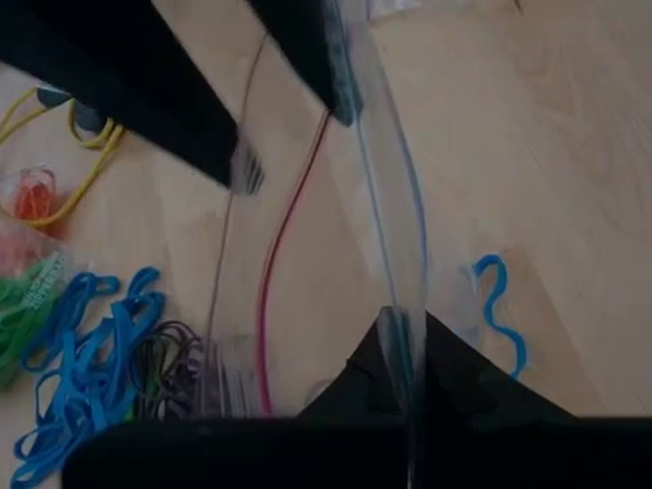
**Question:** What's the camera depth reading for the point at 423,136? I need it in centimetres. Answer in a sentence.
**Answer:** The camera is 27 cm from the point at 423,136.

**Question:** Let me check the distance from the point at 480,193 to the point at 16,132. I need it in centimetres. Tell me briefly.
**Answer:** Approximately 43 cm.

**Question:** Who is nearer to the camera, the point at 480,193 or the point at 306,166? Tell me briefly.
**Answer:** The point at 480,193.

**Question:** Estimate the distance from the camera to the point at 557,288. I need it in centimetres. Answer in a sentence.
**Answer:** The depth is 21 cm.

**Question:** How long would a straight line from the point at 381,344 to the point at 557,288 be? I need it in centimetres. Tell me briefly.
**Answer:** 17 cm or so.

